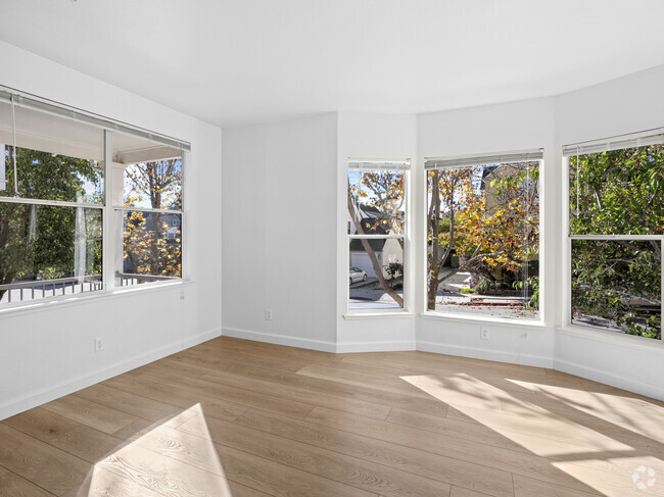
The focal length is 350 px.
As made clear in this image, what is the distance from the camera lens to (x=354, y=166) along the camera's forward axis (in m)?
3.76

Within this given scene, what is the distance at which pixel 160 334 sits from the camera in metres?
3.59

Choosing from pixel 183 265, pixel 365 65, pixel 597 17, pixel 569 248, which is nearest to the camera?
pixel 597 17

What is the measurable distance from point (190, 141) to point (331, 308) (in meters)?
2.40

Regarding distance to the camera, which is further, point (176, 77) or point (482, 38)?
point (176, 77)

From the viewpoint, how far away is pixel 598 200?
310cm

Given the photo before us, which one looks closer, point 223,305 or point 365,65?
point 365,65

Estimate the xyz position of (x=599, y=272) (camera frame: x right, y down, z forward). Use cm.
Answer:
(233, 21, 309)

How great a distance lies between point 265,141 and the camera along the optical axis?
13.4 ft

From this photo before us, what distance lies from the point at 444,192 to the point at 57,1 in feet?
10.9

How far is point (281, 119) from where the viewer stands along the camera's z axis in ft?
13.0

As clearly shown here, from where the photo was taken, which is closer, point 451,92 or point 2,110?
point 2,110

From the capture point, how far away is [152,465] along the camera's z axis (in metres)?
1.92

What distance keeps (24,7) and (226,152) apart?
2.35m

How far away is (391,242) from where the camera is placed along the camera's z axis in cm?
383

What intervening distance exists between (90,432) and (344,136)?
322 cm

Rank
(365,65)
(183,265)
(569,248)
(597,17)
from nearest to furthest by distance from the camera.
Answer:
(597,17) → (365,65) → (569,248) → (183,265)

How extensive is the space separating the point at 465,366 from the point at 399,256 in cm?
126

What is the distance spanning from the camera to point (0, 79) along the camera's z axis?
2.35 m

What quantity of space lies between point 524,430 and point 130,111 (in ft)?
13.2

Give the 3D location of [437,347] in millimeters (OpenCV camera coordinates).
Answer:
(1112, 1042, 3725)

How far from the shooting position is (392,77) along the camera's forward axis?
9.53 feet

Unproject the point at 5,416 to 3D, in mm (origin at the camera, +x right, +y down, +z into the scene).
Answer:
(-2204, 1138, 2393)
